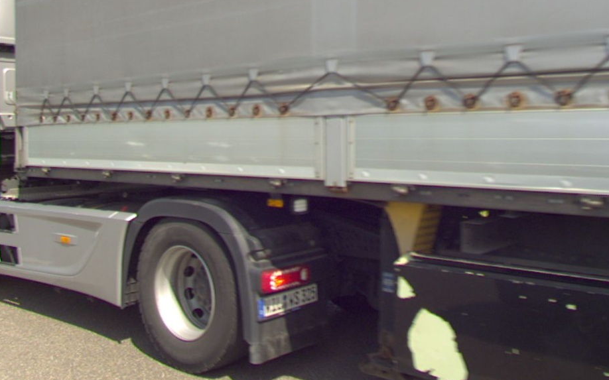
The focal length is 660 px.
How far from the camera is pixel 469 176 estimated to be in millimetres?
2770

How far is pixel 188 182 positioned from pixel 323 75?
3.24 m

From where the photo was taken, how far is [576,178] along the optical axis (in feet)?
8.57

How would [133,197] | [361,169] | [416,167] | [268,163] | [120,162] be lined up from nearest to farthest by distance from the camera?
[416,167] → [361,169] → [268,163] → [120,162] → [133,197]

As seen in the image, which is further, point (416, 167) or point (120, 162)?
point (120, 162)

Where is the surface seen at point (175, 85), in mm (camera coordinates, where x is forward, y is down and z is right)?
(5923, -917, -1170)

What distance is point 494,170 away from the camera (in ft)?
8.91

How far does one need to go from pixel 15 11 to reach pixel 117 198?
5.74 ft

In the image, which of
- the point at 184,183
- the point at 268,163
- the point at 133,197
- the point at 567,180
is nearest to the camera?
the point at 567,180

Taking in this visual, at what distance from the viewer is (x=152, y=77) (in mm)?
5600

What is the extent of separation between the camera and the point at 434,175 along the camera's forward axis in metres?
2.89

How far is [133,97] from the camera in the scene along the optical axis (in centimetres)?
544

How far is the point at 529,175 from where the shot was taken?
262 centimetres

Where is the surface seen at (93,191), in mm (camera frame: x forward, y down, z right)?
(5295, 8, -1678)

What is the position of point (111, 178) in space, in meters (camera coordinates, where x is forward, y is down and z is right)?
(4.55, -0.08, -1.33)

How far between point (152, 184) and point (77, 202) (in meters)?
1.28

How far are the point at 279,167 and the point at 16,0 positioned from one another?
3396 mm

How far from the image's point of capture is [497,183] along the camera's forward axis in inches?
113

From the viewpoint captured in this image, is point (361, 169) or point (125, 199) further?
point (125, 199)

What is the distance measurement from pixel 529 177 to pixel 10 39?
4.62m

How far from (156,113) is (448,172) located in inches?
136

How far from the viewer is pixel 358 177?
3322 mm
